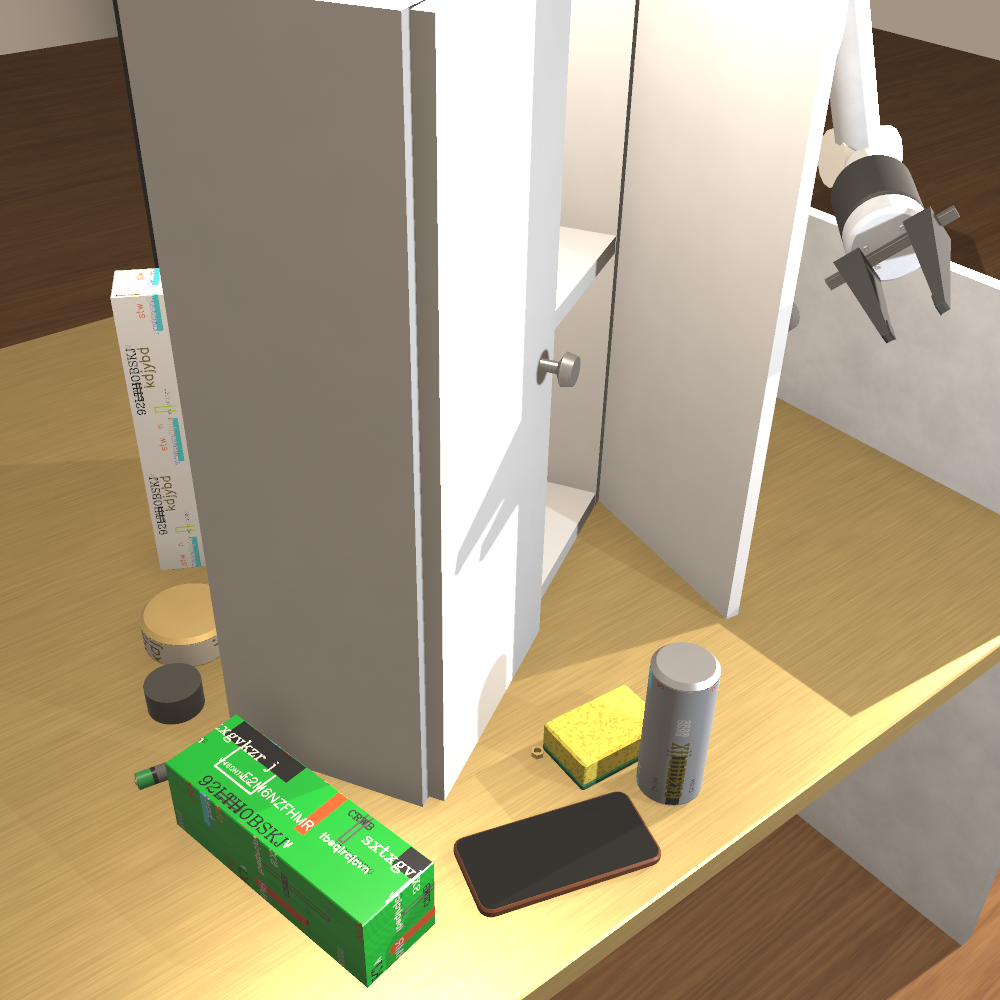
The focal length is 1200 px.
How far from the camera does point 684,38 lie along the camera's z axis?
37.87 inches

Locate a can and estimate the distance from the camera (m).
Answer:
(677, 722), 0.899 m

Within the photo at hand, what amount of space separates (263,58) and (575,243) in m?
0.491

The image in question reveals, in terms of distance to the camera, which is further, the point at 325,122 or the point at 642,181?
the point at 642,181

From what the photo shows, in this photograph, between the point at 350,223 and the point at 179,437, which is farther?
the point at 179,437

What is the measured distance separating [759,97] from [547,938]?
64.1cm

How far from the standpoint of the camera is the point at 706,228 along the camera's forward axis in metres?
1.004

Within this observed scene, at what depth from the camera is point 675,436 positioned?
1130 millimetres

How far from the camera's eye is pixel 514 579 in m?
0.997

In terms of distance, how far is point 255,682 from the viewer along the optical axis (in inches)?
37.21

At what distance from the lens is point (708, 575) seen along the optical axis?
1.146 metres

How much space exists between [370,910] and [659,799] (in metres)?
0.269

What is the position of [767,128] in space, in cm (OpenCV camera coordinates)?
(20.3, -28.1, 90.6)

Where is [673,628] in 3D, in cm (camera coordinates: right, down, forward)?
(16.4, 12.2, 113.2)

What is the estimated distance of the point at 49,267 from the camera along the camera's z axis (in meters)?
3.224

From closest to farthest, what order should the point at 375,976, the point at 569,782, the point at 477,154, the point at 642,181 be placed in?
1. the point at 477,154
2. the point at 375,976
3. the point at 569,782
4. the point at 642,181

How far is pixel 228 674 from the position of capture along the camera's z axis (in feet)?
3.125

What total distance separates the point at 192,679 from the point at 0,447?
1.645 ft

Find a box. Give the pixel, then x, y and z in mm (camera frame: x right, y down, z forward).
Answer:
(304,847), at (-136, 241, 831)
